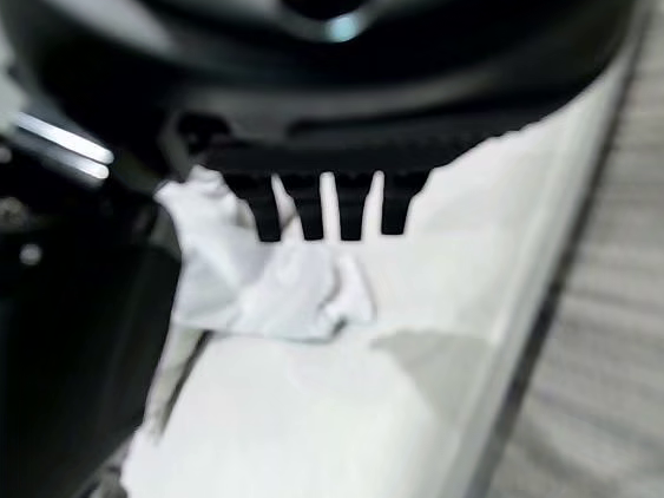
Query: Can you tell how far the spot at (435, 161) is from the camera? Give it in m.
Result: It's 0.078 m away.
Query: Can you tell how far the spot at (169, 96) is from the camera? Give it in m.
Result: It's 0.053 m away.
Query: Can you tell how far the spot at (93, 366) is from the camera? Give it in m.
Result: It's 0.066 m away.
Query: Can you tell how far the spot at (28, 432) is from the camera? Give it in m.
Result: It's 0.063 m away.
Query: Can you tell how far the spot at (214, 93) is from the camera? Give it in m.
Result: It's 0.053 m away.
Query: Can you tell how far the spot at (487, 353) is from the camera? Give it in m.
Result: It's 0.376 m away.
